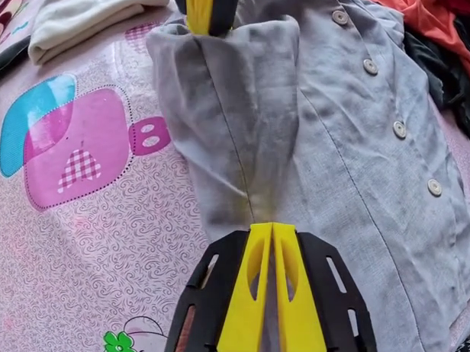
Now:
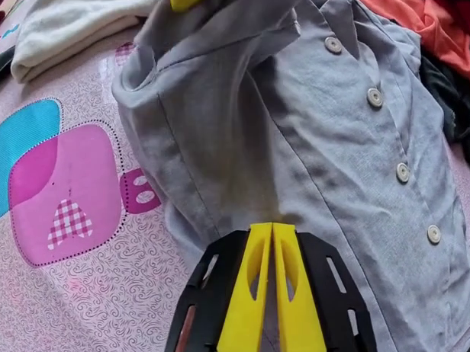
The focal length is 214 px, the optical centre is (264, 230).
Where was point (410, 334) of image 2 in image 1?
[419, 279]
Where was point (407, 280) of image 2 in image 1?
[410, 222]
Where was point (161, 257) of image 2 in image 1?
[163, 192]
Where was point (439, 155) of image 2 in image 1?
[426, 114]
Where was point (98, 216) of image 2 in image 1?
[107, 160]
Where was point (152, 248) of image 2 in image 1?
[155, 185]
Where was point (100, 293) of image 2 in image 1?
[103, 229]
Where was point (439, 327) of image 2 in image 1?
[451, 281]
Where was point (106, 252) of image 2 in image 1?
[112, 191]
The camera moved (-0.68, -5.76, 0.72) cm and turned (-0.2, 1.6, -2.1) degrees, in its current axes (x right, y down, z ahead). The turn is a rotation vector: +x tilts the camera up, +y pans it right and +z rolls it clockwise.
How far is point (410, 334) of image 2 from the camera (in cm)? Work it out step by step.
Match in image 1: (419, 279)
Lens distortion: too large to triangulate
Estimated depth ≈ 18.5 cm
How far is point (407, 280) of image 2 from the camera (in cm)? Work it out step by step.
Match in image 1: (410, 222)
Lens distortion: too large to triangulate
Estimated depth ≈ 19.6 cm
